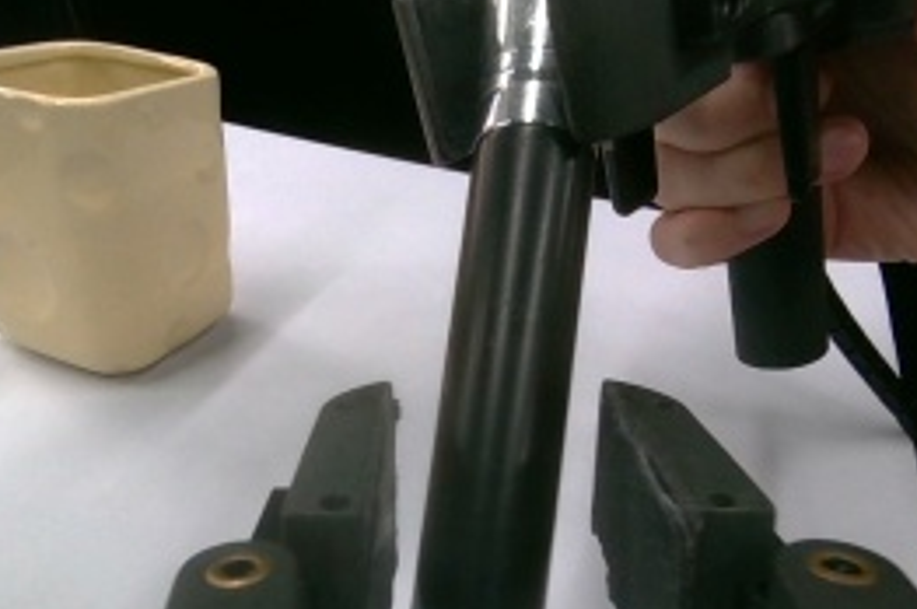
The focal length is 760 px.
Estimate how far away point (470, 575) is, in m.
0.09
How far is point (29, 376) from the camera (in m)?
0.30
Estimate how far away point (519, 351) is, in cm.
9.5
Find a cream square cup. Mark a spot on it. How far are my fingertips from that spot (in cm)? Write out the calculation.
Where the fingertips would meet: pixel (488, 450), depth ≈ 11.4 cm
Cream square cup: pixel (82, 124), depth ≈ 24.1 cm
Forward = object depth − fingertip depth = 24.1 − 11.4 = 12.7 cm
Right of the fingertips ≈ -11.9 cm
Down from the fingertips ≈ -9.5 cm
Total distance = √(forward² + right² + down²) = √(12.7² + (-11.9)² + (-9.5)²) = 19.8 cm
